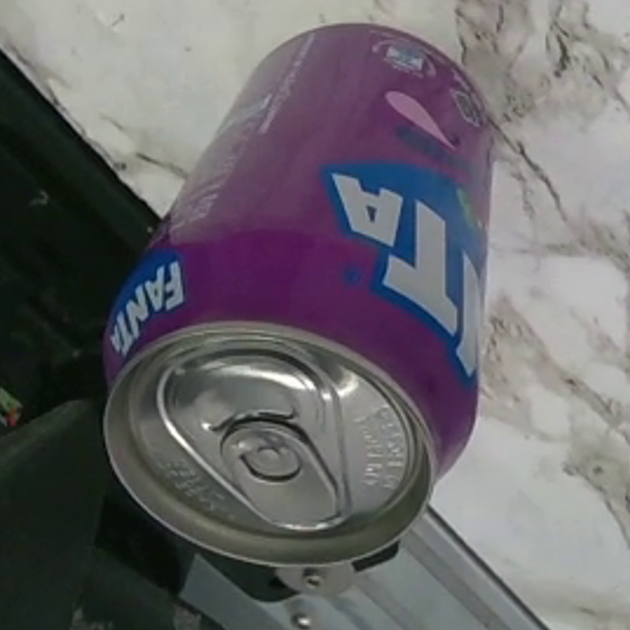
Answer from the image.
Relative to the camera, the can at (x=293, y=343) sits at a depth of 13.2 centimetres.
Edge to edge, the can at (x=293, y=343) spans 5.9 centimetres.
